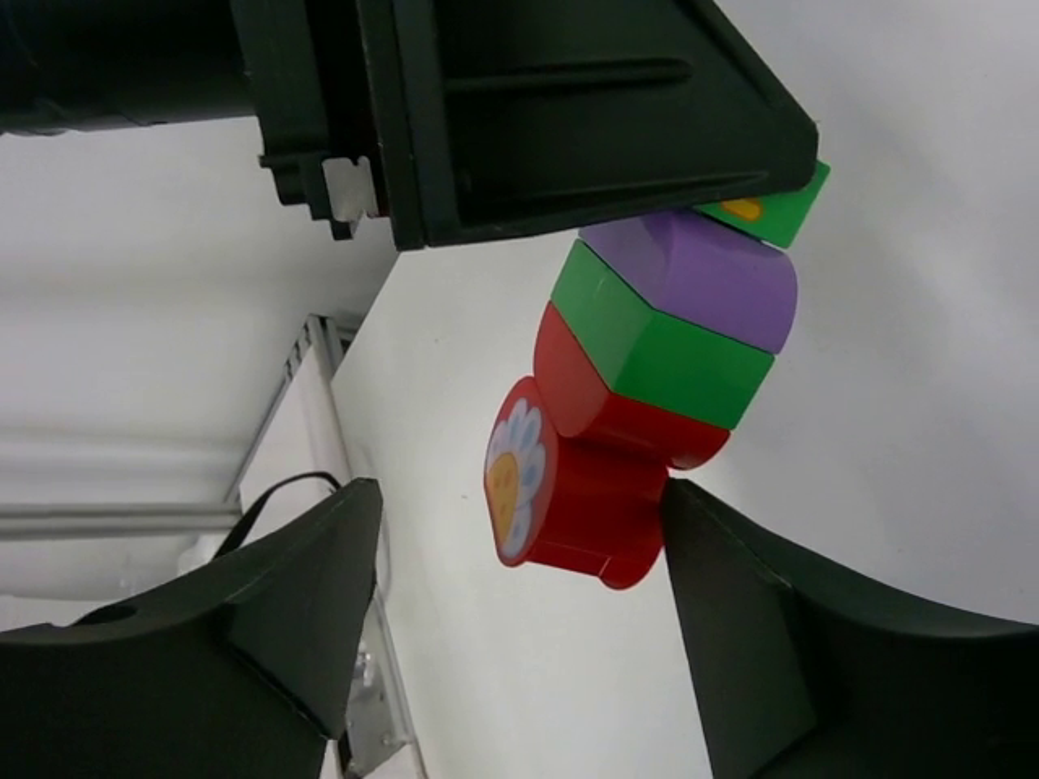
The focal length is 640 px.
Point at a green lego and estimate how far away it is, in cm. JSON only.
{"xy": [655, 357], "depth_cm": 13.3}
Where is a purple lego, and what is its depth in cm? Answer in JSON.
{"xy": [705, 275], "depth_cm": 12.8}
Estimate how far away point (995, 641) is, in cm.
4.4
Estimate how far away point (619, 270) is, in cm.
14.5
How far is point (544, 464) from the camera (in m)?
0.153
